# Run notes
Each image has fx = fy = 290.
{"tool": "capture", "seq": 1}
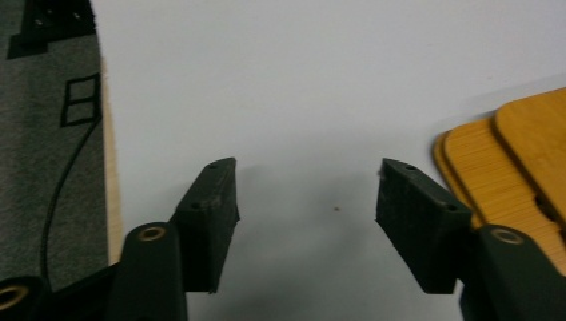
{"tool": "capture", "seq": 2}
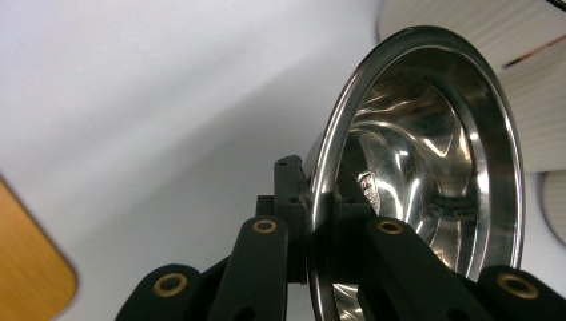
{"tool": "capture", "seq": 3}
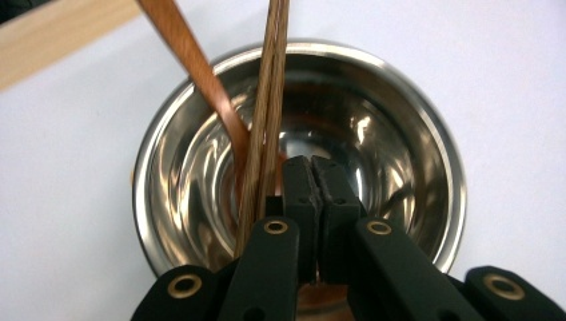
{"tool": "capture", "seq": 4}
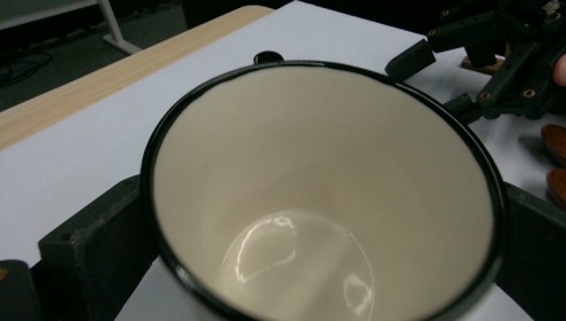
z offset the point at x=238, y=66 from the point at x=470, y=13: 6 cm
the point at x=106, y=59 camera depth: 159 cm
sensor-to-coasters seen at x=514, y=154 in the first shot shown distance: 12 cm
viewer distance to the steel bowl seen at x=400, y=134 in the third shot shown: 14 cm
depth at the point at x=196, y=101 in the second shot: 18 cm
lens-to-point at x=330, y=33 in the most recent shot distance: 35 cm
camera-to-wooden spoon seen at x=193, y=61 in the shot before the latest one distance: 13 cm
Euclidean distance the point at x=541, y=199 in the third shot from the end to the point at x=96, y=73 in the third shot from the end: 34 cm
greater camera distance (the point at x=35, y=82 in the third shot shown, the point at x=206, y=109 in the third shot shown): The point at x=35, y=82 in the third shot shown
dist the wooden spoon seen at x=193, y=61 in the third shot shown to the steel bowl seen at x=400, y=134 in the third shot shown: 10 cm
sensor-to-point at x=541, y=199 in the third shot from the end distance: 24 cm
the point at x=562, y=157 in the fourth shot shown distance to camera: 19 cm
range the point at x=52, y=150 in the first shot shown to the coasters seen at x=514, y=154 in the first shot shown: 114 cm
